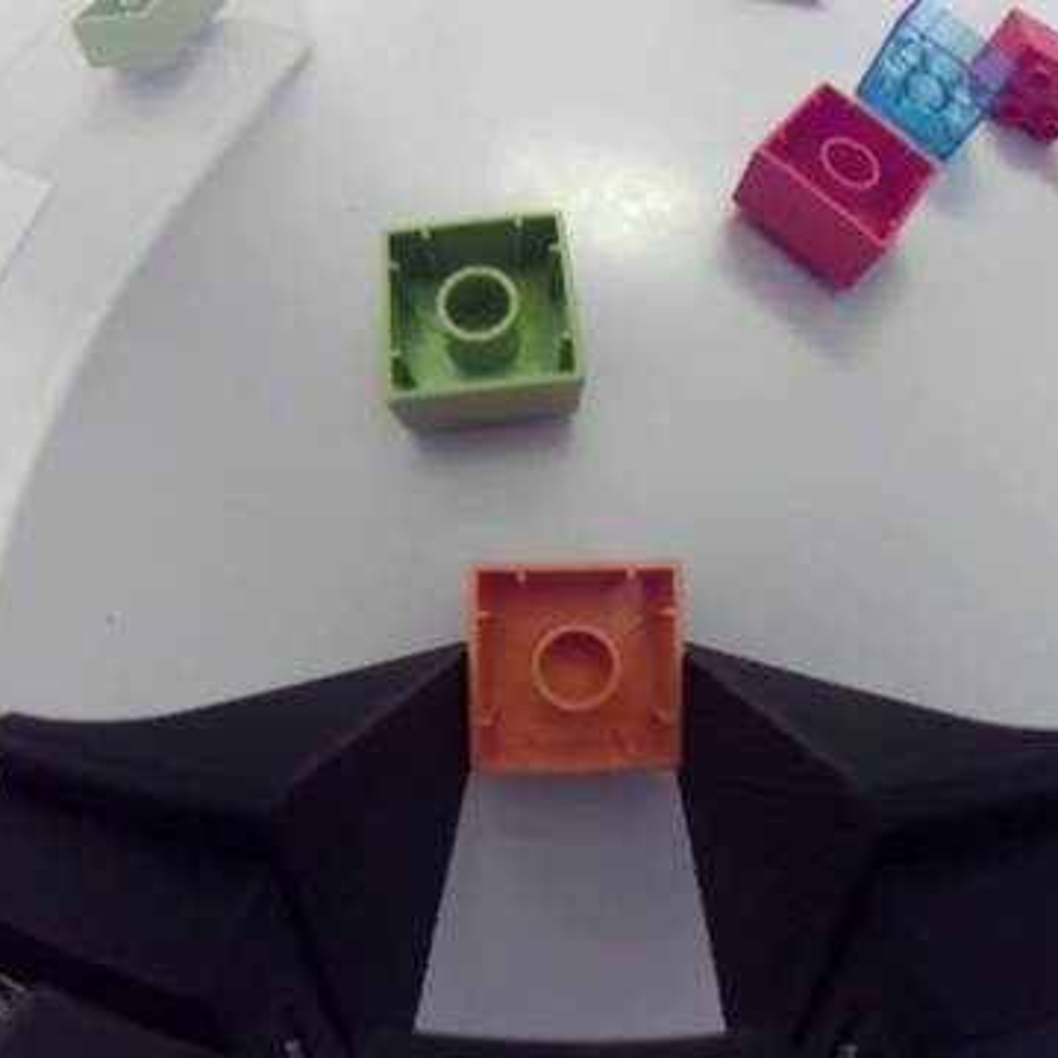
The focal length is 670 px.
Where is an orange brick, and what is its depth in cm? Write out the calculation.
Pixel: (577, 621)
Edges: (574, 565), (574, 771)
Apparent size = 771 - 565 = 206 px
Physical size ≈ 3.0 cm
Distance from the camera = focal length × physical size / apparent size = 670 × 3.0 / 206 = 9.8 cm
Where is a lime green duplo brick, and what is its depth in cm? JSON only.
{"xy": [486, 362], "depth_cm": 10.9}
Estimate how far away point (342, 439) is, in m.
0.121
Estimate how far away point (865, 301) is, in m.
0.134
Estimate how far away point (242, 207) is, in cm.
12.9
